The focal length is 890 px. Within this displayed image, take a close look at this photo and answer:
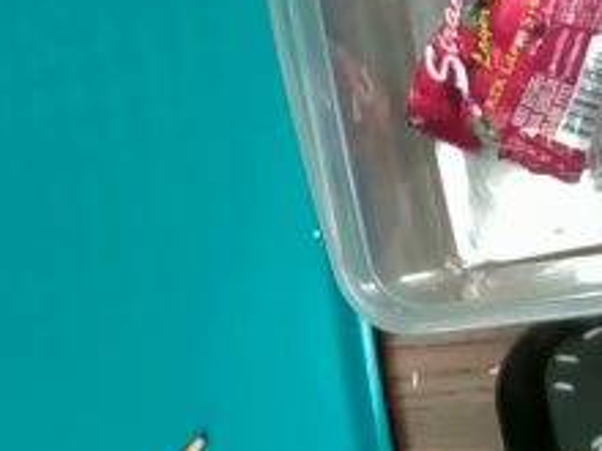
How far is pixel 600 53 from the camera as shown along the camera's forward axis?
0.897 ft

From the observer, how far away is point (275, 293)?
332mm

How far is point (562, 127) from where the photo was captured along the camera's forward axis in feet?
0.926

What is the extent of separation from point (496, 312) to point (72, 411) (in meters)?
0.214

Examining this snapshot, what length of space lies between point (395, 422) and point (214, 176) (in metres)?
0.114

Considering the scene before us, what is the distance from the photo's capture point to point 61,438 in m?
0.361

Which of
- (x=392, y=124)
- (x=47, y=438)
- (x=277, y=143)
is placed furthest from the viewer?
(x=47, y=438)

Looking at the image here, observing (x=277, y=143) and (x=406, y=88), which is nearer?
(x=406, y=88)

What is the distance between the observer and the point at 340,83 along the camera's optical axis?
0.229m

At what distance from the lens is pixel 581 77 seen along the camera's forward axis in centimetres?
27.9

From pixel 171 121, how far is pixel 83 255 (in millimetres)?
66

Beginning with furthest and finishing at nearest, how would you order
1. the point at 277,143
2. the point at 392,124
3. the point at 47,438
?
the point at 47,438, the point at 277,143, the point at 392,124

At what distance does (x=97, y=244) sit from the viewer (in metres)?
0.358

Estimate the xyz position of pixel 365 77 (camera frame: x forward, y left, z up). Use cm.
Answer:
(28.9, -1.9, 4.6)

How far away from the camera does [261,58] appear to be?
0.337 metres

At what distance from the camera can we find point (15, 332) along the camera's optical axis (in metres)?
0.370

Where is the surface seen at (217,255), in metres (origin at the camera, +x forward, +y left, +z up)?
(0.340, 0.033, -0.012)

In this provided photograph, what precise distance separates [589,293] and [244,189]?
0.524ft

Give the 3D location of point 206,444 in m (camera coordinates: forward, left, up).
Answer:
(0.339, 0.037, -0.086)

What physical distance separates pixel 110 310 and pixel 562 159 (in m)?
0.181

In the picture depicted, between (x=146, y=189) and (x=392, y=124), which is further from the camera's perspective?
(x=146, y=189)

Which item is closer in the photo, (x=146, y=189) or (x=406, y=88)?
(x=406, y=88)
